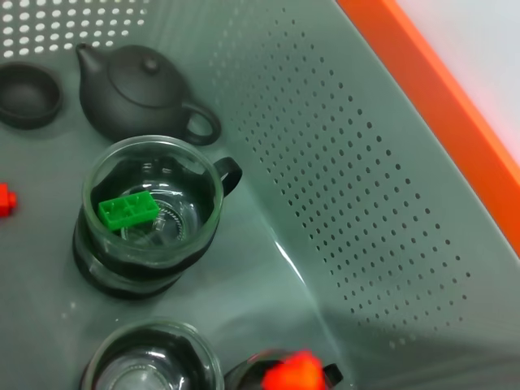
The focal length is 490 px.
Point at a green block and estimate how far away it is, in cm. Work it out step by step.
Position in the image: (127, 209)
Opposite edges: (124, 196), (132, 226)
Apparent span = √((132 - 124)² + (226 - 196)²) = 31 px
Physical span ≈ 1.8 cm
Depth = focal length · physical span / apparent span = 490 · 1.8 / 31 = 28.5 cm
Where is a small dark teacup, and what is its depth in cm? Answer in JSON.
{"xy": [28, 93], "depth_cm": 34.6}
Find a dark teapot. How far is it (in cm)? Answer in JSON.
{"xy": [137, 86], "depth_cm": 34.3}
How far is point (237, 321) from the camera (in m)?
0.354
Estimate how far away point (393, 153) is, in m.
0.290
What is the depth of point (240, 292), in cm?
36.5
